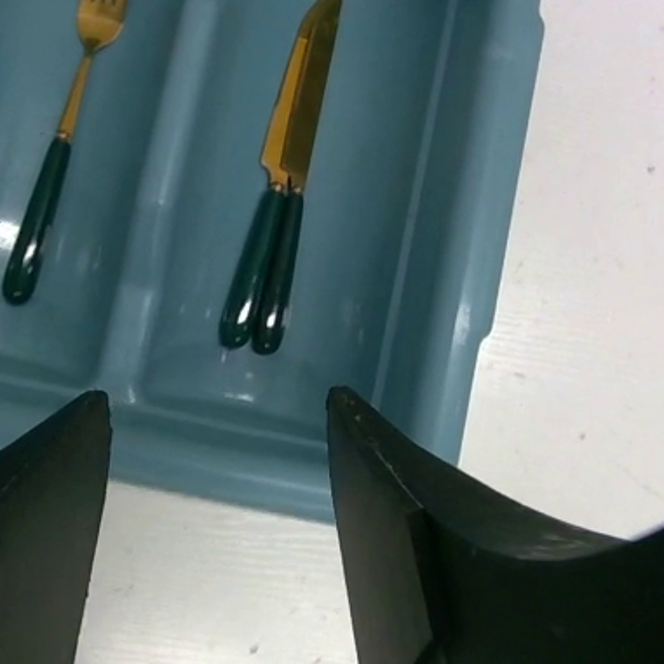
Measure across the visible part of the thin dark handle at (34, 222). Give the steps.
Actual size: about 8.4 cm
Opposite edges: (13, 304), (58, 137)
Size in the image = sqrt((58 - 13)^2 + (304 - 137)^2) = 173 px
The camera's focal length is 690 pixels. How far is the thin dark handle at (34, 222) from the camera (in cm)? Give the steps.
Depth = focal length * actual size / size in the image = 690 * 8.4 / 173 = 33.5 cm
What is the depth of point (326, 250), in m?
0.349
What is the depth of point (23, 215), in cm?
33.7
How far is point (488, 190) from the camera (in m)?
0.271
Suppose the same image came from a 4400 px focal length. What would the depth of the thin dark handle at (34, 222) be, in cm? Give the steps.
Depth = focal length * actual size / size in the image = 4400 * 8.4 / 173 = 213.6 cm
